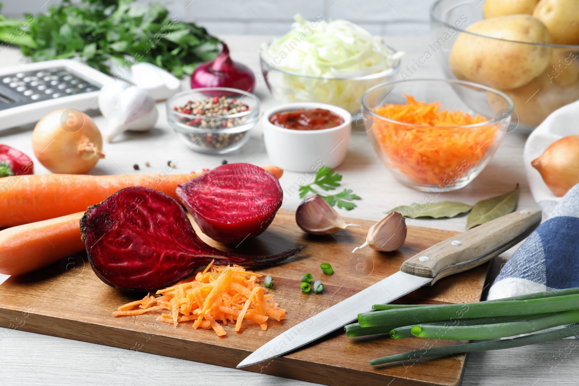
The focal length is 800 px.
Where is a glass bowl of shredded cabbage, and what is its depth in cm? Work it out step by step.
Position in the image: (326, 62)
Endpoints: (262, 64), (399, 61)
Apparent size = √((399 − 262)² + (64 − 61)²) = 137 px
Actual size ≈ 13.0 cm
Depth = focal length × actual size ÷ apparent size = 800 × 13.0 ÷ 137 = 75.9 cm
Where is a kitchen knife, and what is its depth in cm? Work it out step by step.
Position in the image: (408, 279)
Endpoints: (239, 365), (540, 212)
Apparent size = √((540 − 239)² + (365 − 212)²) = 338 px
Actual size ≈ 20.8 cm
Depth = focal length × actual size ÷ apparent size = 800 × 20.8 ÷ 338 = 49.2 cm
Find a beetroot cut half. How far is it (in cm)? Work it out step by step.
Position in the image: (152, 242)
Endpoints: (80, 228), (301, 249)
Apparent size = √((301 − 80)² + (249 − 228)²) = 222 px
Actual size ≈ 13.9 cm
Depth = focal length × actual size ÷ apparent size = 800 × 13.9 ÷ 222 = 50.1 cm
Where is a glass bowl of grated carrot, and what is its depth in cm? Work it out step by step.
Position in the image: (435, 130)
Endpoints: (364, 127), (505, 132)
Apparent size = √((505 − 364)² + (132 − 127)²) = 141 px
Actual size ≈ 11.2 cm
Depth = focal length × actual size ÷ apparent size = 800 × 11.2 ÷ 141 = 63.5 cm
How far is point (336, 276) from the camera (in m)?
0.520
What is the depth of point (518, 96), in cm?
69.4
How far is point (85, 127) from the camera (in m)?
0.651
